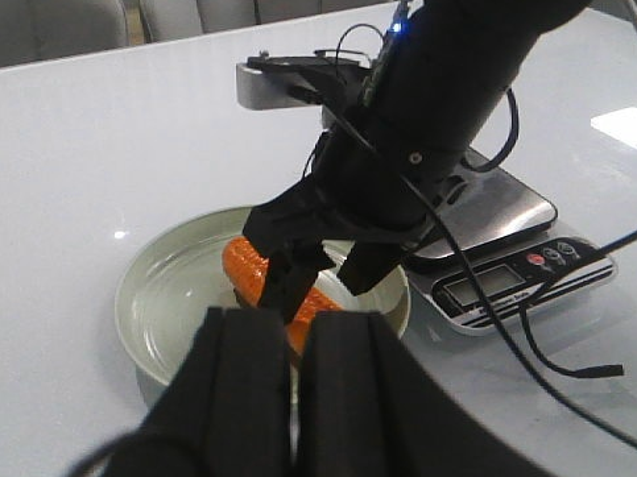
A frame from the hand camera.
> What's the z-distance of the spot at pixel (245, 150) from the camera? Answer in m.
0.643 m.
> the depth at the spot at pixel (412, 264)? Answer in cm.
46.0 cm.
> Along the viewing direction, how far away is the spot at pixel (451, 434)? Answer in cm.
7.9 cm.
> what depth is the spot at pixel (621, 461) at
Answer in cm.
37.7 cm.
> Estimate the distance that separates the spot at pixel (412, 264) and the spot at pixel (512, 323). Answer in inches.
3.0 in.
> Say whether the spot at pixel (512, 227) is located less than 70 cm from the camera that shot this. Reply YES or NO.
YES.
